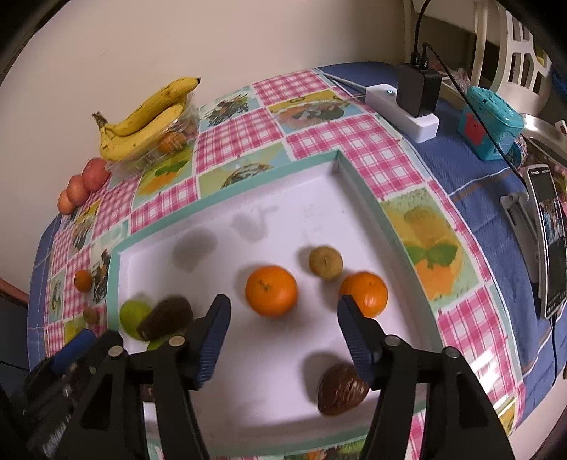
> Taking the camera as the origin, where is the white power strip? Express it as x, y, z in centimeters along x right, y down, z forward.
(15.2, -16.6, 21.1)
